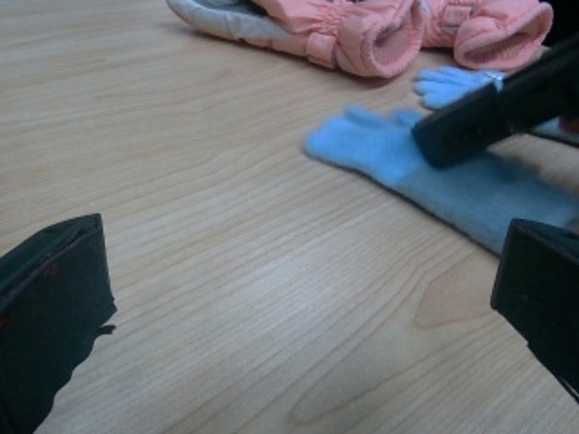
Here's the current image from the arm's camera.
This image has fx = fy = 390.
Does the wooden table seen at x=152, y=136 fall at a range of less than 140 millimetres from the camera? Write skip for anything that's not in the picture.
nope
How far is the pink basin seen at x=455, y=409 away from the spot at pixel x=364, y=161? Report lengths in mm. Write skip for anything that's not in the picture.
skip
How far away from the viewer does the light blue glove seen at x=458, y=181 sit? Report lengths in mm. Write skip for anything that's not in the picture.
196
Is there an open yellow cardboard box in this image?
nope
